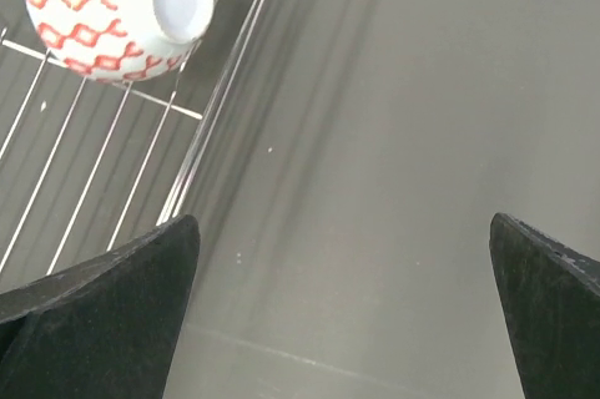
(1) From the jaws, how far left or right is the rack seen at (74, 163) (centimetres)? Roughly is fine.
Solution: Left 20 centimeters
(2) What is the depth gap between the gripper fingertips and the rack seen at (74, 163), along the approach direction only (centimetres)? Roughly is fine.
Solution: 15 centimeters
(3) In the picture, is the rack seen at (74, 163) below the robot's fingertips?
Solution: No
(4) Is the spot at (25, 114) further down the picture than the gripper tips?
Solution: No
